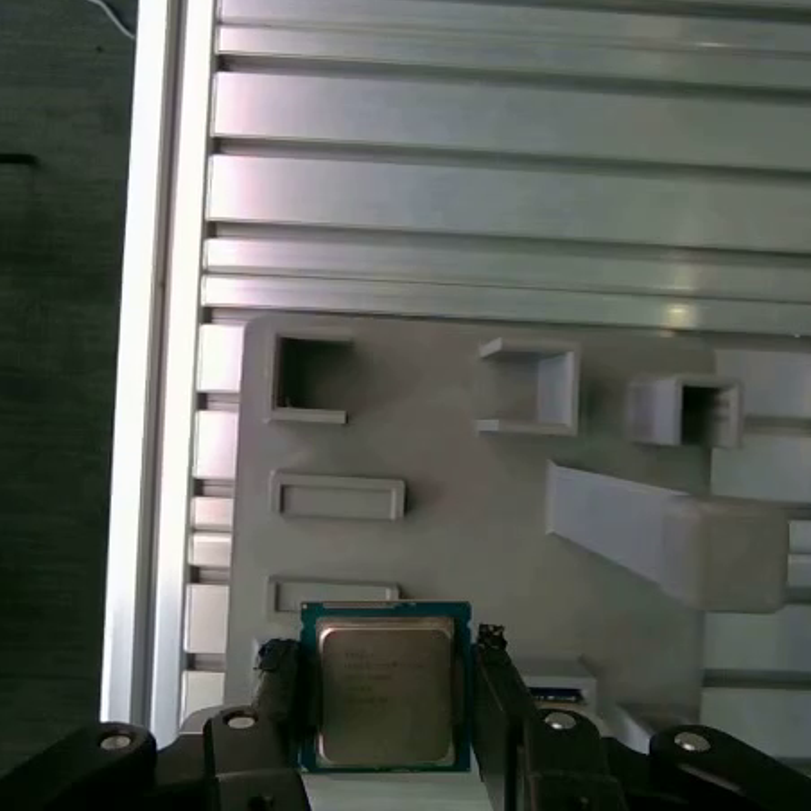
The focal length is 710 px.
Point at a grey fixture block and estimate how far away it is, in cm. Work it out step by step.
Pixel: (673, 408)
Edges: (627, 411), (741, 411)
Apparent span = 741 - 627 = 114 px
Actual span ≈ 4.7 cm
Depth = focal length · actual span / apparent span = 710 · 4.7 / 114 = 29.3 cm
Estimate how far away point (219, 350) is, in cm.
33.2
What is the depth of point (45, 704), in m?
1.173
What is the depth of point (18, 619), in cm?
117.2
